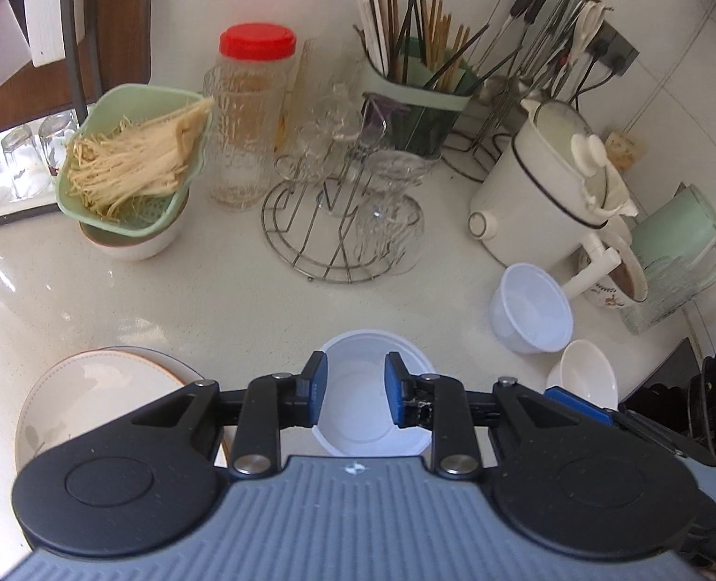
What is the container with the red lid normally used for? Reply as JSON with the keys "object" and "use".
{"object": "jar with a red lid", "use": "storing food or other small items"}

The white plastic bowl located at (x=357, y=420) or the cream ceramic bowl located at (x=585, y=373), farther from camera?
The cream ceramic bowl

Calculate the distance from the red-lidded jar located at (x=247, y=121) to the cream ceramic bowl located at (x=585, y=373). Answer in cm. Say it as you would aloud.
Fifty-one centimetres

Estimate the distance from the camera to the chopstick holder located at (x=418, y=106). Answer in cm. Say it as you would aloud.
Forty-one centimetres

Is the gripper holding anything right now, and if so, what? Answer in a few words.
No, its jaws look open and empty.

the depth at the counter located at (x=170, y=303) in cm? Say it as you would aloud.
Thirty centimetres

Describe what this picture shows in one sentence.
An open gripper with blue fingertips is over a light-coloured kitchen counter with bowls, a clear jar, glasses on a wire rack, a white pot and a container of chopsticks and utensils.

